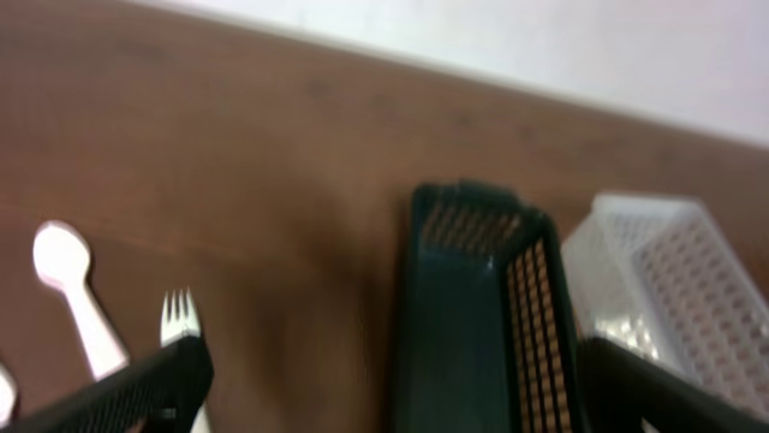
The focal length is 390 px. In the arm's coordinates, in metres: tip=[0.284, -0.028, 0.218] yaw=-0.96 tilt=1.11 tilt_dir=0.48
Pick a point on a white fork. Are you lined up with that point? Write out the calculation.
White fork: at (177, 313)
Where the gripper would land, going straight down: below the picture
Gap right in the picture ≈ -0.110 m
Gap up in the picture ≈ 0.089 m
Picture right, in the arm's axes = (cos(yaw), sin(yaw)) = (cos(-0.96), sin(-0.96)) = (0.574, -0.819)
Picture up, in the arm's axes = (-sin(yaw), cos(yaw)) = (0.819, 0.574)
Move = gap right × picture right + gap up × picture up = -0.110 × (0.574, -0.819) + 0.089 × (0.819, 0.574) = (0.010, 0.141) m
Goal = tip + move = (0.284, -0.028) + (0.010, 0.141) = (0.294, 0.113) m
Length of the move = √(0.010² + 0.141²) = 0.141 m
Lined up (within 0.02 m)? 0.141 ≥ 0.02, so no
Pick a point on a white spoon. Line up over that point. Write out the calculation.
White spoon: at (60, 251)
Where the gripper would land, going straight down: below the picture
Gap right in the picture ≈ -0.205 m
Gap up in the picture ≈ 0.126 m
Picture right, in the arm's axes = (cos(yaw), sin(yaw)) = (cos(-0.96), sin(-0.96)) = (0.574, -0.819)
Picture up, in the arm's axes = (-sin(yaw), cos(yaw)) = (0.819, 0.574)
Move = gap right × picture right + gap up × picture up = -0.205 × (0.574, -0.819) + 0.126 × (0.819, 0.574) = (-0.014, 0.240) m
Goal = tip + move = (0.284, -0.028) + (-0.014, 0.240) = (0.270, 0.212) m
Length of the move = √((-0.014)² + 0.240²) = 0.240 m
Lined up already (within 0.02 m)? 0.240 ≥ 0.02, so no
